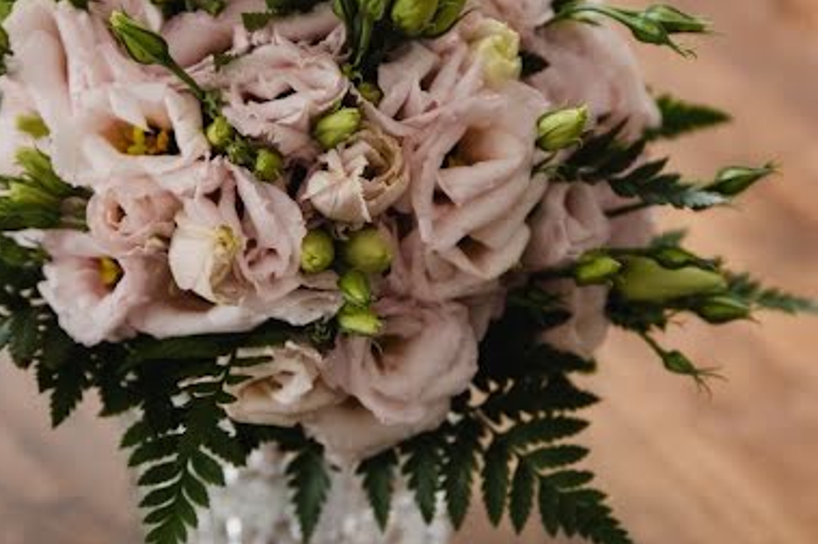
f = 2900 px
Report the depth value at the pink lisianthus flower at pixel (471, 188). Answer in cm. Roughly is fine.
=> It's roughly 74 cm from the lens.
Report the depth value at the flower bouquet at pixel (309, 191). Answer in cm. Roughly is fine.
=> It's roughly 74 cm from the lens.
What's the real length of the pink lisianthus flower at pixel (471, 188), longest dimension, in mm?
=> Estimated 57 mm.
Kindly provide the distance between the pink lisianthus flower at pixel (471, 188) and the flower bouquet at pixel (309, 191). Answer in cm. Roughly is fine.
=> Close to 4 cm.
